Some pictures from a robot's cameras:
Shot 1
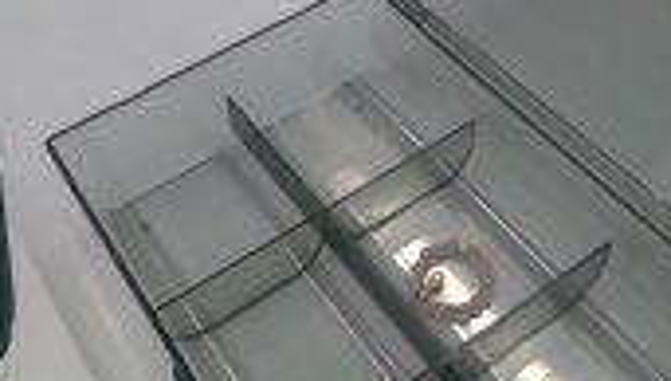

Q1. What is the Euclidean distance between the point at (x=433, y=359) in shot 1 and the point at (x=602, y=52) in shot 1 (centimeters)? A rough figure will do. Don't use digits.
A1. Fifteen centimetres

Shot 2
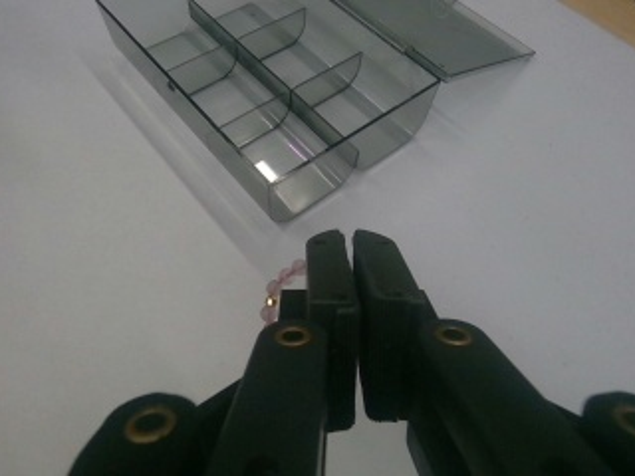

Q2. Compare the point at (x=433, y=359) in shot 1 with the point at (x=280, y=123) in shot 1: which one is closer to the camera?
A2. The point at (x=433, y=359) in shot 1

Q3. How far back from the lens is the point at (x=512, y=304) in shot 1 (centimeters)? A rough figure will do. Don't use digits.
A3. Twenty-seven centimetres

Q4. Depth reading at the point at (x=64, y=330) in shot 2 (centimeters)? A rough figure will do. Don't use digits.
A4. Twenty-one centimetres

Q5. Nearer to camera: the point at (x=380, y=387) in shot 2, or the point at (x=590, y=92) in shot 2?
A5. The point at (x=380, y=387) in shot 2

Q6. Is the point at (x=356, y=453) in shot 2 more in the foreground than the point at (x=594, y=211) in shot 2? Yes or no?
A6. Yes

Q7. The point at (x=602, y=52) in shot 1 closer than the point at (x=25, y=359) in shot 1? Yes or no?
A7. No

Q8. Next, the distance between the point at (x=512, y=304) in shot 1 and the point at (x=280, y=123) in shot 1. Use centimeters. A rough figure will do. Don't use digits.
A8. Eleven centimetres

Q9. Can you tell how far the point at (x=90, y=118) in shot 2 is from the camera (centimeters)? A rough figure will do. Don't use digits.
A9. Twenty-seven centimetres

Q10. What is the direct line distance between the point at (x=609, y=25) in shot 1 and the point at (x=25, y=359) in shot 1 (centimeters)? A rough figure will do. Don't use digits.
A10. Twenty-five centimetres

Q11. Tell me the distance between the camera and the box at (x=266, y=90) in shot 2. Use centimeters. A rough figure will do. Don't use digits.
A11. Twenty-nine centimetres

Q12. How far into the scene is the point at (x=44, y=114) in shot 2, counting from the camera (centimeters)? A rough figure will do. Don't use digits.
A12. Twenty-seven centimetres

